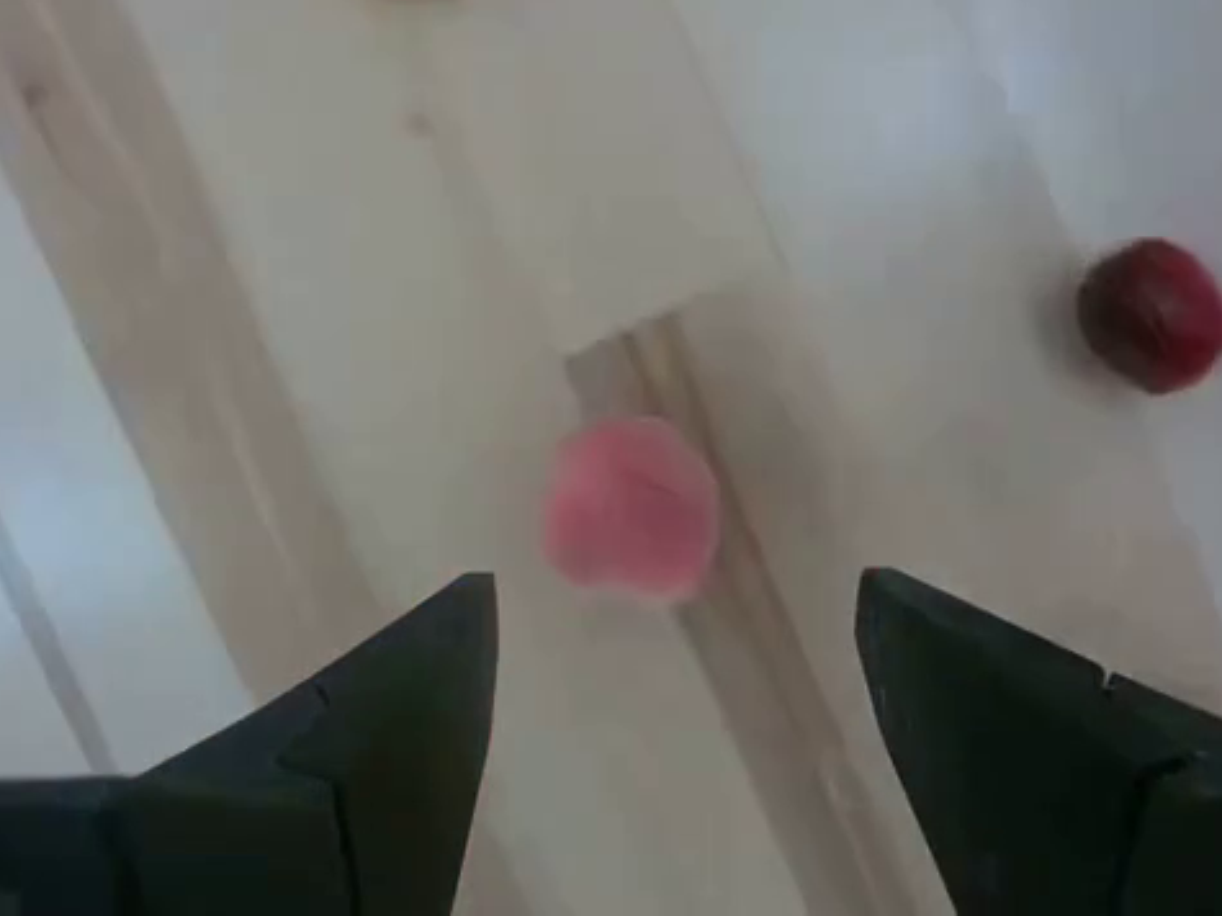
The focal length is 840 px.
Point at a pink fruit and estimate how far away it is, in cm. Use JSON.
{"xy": [631, 505], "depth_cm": 13.5}
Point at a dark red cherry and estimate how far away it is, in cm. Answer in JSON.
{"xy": [1156, 315], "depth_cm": 12.2}
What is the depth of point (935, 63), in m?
0.138
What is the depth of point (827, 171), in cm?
14.3
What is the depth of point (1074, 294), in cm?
13.9
